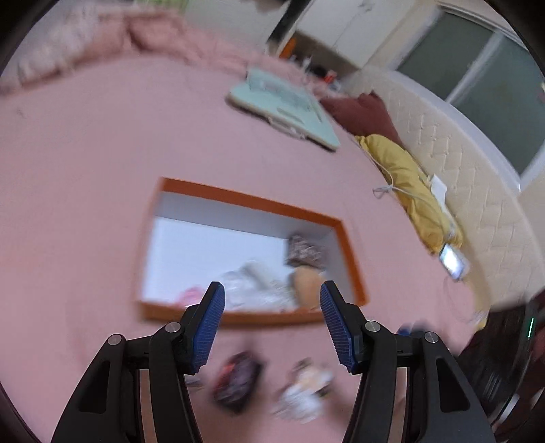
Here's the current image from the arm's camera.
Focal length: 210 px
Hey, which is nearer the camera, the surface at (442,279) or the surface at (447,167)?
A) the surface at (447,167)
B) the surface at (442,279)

B)

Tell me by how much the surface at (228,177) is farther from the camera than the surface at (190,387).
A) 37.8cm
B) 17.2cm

B)

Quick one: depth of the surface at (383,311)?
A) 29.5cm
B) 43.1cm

A)

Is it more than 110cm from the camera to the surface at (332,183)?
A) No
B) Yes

A)

